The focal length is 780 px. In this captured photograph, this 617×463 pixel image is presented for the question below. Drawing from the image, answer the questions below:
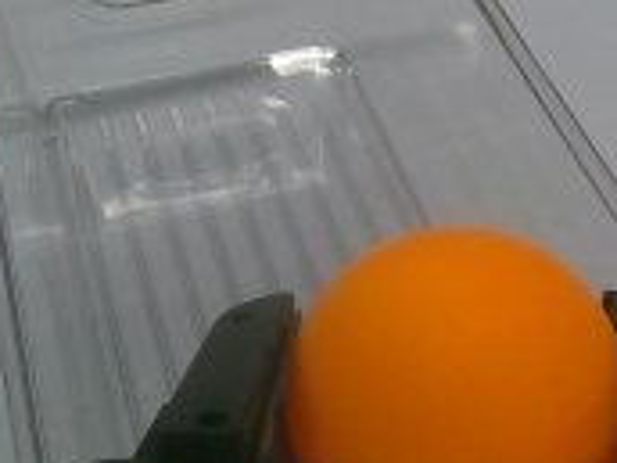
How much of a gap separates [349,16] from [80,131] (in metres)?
0.094

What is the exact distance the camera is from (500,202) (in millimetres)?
219

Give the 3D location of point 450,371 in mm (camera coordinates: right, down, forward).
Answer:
(13, 12, 67)

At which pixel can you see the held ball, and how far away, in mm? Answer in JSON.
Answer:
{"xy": [457, 396], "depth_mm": 68}

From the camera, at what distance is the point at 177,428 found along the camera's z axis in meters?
0.072

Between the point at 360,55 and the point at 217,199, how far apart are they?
0.233 feet

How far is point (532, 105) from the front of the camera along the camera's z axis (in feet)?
0.792

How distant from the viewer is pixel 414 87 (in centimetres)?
24.5

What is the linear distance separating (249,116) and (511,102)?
0.264ft

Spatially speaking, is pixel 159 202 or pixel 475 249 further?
pixel 159 202

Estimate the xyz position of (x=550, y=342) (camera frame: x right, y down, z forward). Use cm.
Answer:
(2.2, 1.0, 6.7)

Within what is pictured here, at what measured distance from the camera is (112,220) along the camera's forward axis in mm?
214

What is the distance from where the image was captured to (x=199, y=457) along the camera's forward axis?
7.2cm

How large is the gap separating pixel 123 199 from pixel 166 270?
0.087 ft

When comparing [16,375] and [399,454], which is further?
[16,375]

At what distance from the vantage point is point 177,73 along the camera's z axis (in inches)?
9.63

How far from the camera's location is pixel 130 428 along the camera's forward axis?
180mm
